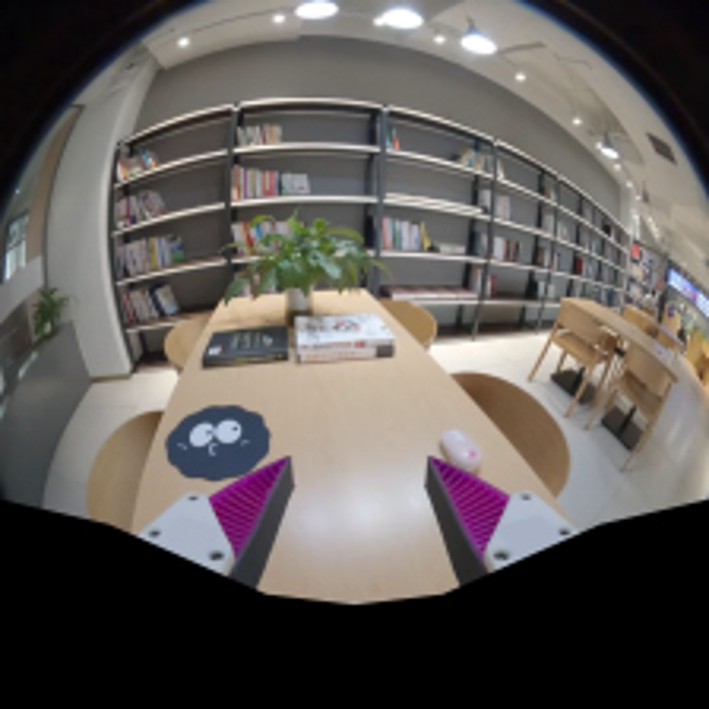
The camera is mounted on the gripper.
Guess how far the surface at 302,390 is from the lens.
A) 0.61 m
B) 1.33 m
A)

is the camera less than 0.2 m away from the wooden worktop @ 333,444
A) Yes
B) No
B)

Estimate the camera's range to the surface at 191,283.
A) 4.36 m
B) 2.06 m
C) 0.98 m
B)

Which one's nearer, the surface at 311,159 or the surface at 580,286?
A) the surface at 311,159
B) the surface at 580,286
A)

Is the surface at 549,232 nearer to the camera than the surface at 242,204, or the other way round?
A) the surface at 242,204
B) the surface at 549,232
A)

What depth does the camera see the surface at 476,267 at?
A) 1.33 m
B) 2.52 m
B)

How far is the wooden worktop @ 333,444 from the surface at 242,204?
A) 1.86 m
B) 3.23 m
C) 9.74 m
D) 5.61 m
A)

